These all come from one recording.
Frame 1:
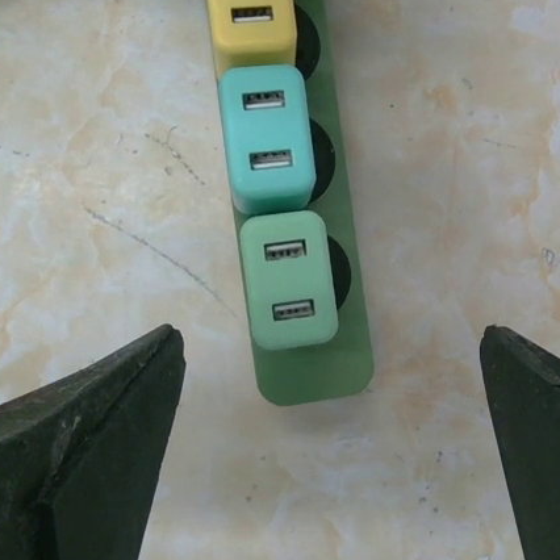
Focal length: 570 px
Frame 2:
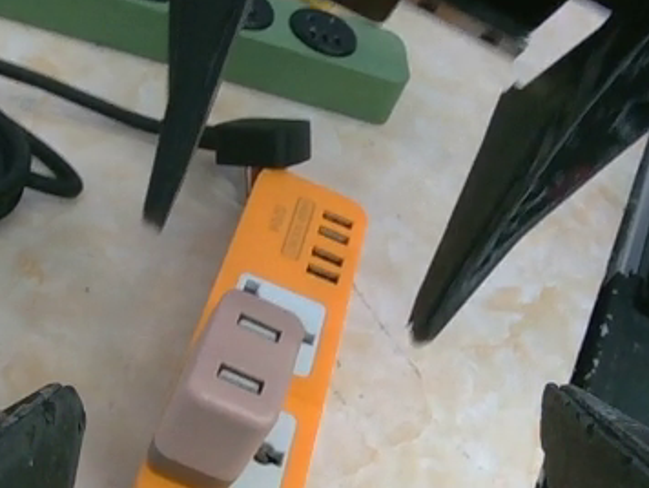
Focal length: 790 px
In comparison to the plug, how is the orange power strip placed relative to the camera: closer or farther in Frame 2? farther
